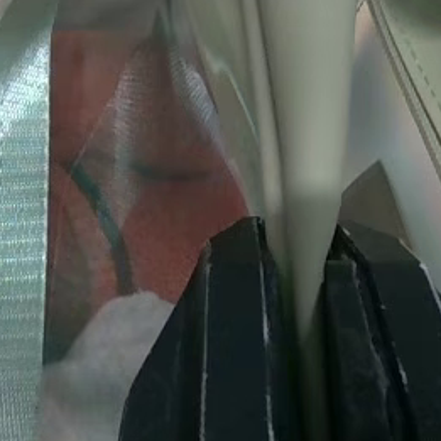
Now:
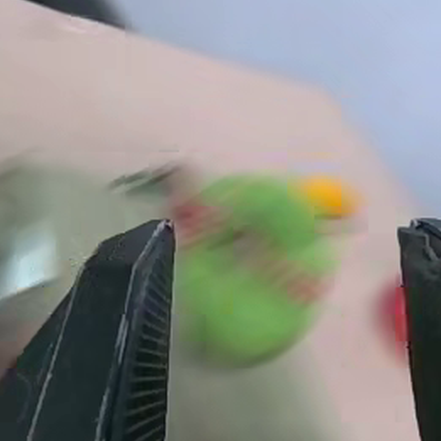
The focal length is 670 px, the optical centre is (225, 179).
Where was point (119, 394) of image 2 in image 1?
on the gripper
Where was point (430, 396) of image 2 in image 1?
on the gripper
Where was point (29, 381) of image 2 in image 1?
on the gripper
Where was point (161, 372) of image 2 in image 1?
on the gripper
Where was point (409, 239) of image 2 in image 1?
on the gripper
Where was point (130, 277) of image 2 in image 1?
on the gripper
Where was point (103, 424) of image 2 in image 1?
on the gripper
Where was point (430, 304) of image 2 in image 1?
on the gripper
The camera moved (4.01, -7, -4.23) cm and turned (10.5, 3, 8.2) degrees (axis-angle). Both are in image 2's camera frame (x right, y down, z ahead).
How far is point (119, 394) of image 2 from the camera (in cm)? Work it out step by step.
Match in image 1: it moves with the camera, so can't triangulate
Depth ≈ 6.3 cm
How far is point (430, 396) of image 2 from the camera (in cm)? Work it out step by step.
Match in image 1: it moves with the camera, so can't triangulate
Depth ≈ 8.3 cm
